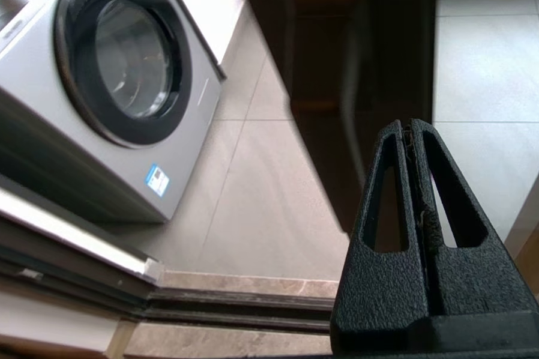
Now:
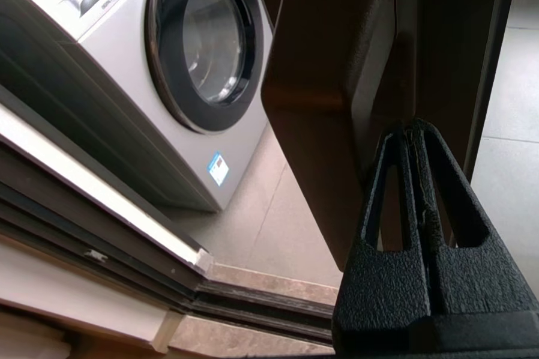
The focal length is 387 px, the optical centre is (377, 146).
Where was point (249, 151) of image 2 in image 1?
[191, 160]
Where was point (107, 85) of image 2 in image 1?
[24, 111]
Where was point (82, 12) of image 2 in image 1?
out of view
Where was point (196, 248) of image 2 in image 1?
[144, 259]
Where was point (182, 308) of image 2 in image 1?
[134, 317]
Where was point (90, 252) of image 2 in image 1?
[23, 271]
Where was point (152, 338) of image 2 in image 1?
[105, 349]
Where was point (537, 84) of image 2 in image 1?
[460, 68]
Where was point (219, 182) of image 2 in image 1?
[160, 193]
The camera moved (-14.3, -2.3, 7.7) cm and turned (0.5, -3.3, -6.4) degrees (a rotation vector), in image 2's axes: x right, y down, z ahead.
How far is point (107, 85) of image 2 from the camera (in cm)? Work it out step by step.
Same point in image 1: (24, 111)
Lens distortion: too large to triangulate
Depth ≈ 77.5 cm
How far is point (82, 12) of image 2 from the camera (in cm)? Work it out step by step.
Same point in image 1: out of view, so can't triangulate
Depth ≈ 67.1 cm
